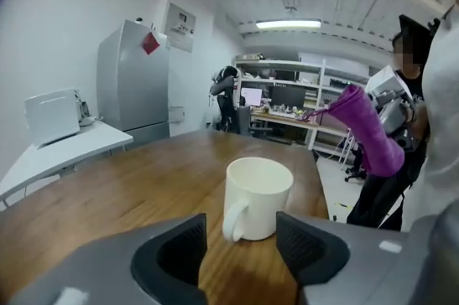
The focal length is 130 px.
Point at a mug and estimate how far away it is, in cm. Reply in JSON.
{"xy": [256, 197], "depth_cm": 12.7}
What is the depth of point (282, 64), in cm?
245.6
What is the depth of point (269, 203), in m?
0.129
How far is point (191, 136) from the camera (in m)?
0.581
